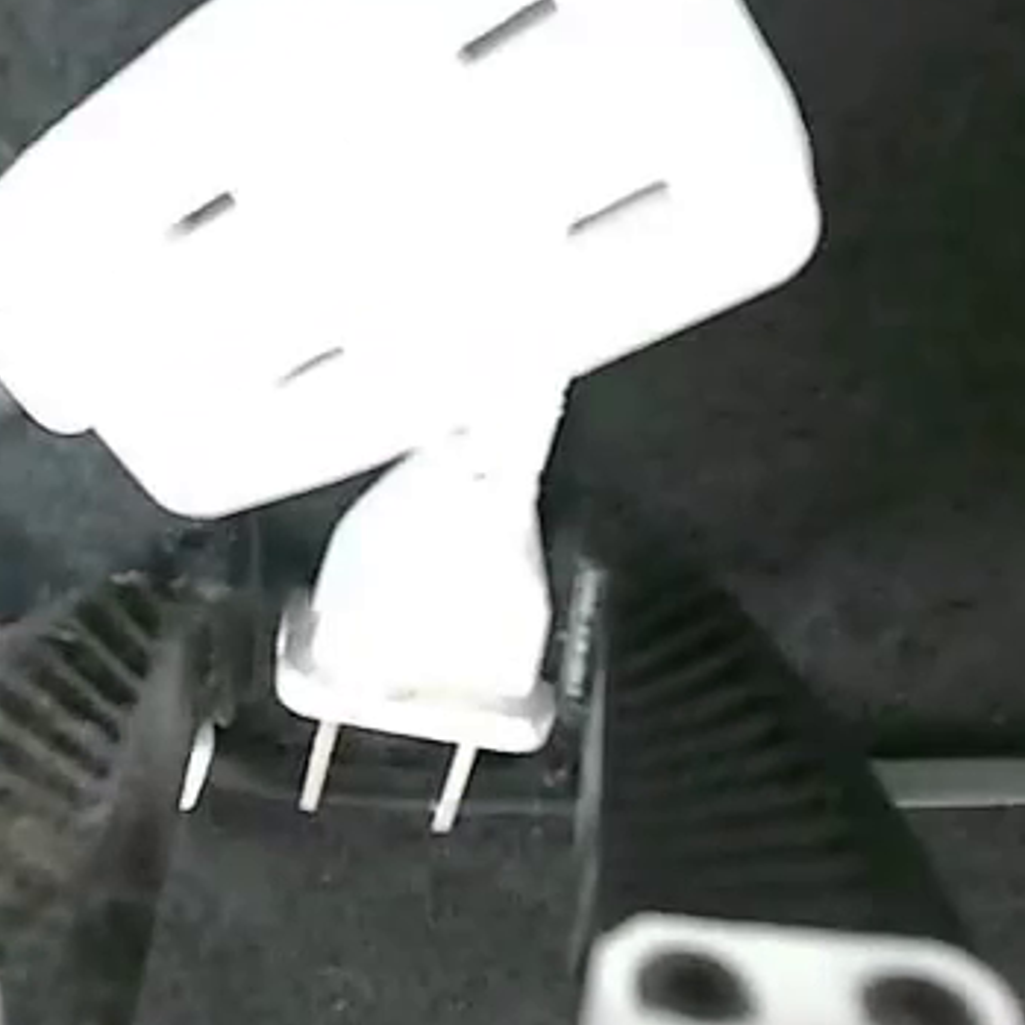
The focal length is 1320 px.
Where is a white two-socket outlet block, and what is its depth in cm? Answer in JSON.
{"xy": [477, 142], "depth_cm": 7.8}
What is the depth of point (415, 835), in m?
0.14
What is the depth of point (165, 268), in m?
0.08
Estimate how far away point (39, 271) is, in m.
0.09
